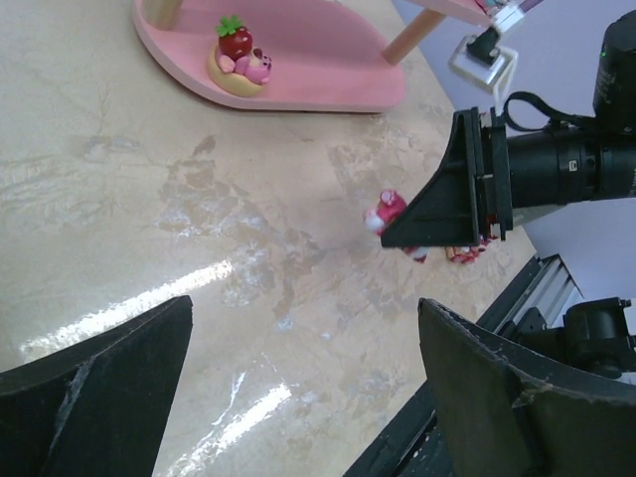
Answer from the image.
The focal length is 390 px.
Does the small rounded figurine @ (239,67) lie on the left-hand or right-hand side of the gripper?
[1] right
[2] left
2
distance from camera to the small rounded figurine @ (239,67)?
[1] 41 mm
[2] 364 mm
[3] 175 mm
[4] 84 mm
2
